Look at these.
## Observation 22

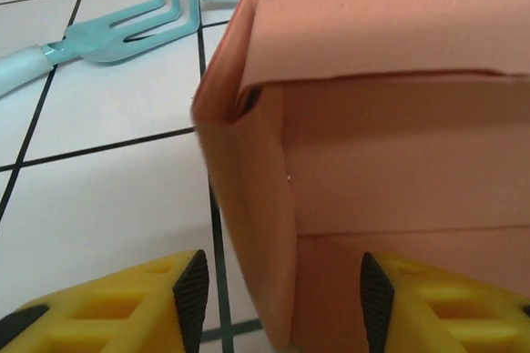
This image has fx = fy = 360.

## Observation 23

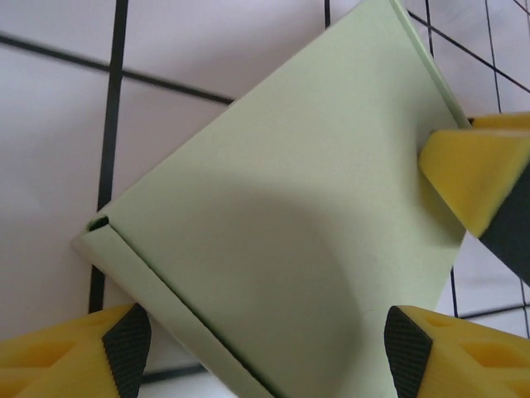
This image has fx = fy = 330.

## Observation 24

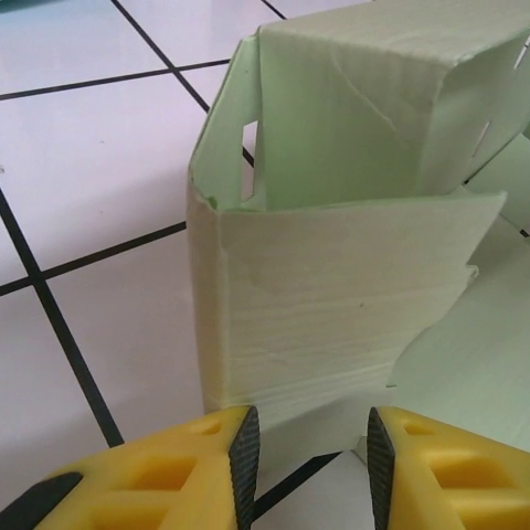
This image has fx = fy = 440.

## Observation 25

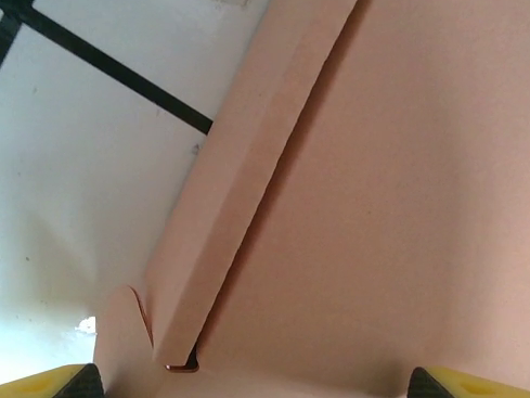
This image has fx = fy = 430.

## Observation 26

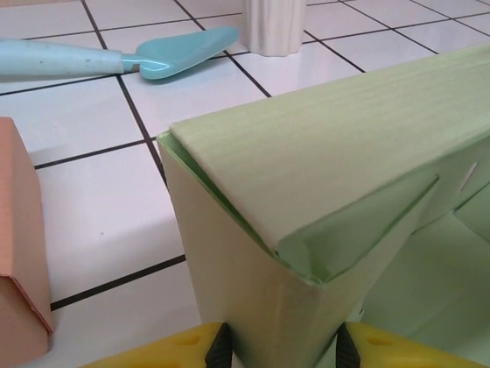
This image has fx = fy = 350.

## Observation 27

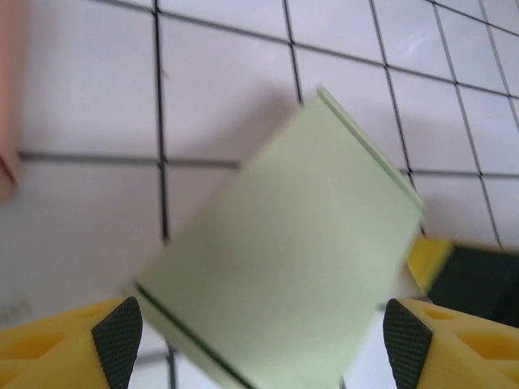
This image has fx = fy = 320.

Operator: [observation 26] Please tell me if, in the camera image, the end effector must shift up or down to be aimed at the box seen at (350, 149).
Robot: Up
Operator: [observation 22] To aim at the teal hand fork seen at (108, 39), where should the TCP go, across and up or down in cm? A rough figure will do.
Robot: Left: 12 cm, up: 2 cm
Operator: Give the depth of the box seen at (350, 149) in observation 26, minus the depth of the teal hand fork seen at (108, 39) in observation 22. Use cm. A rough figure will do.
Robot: -18 cm
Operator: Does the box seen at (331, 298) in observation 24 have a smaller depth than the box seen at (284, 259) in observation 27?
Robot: Yes
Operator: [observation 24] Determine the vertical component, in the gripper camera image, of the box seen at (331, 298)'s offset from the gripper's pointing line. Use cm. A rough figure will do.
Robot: Up: 3 cm
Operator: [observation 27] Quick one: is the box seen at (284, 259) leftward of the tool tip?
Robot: No
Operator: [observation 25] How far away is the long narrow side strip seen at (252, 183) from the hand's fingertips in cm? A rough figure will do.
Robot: 4 cm
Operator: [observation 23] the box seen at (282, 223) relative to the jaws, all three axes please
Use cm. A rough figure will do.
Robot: Right: 0 cm, up: 3 cm, forward: 1 cm
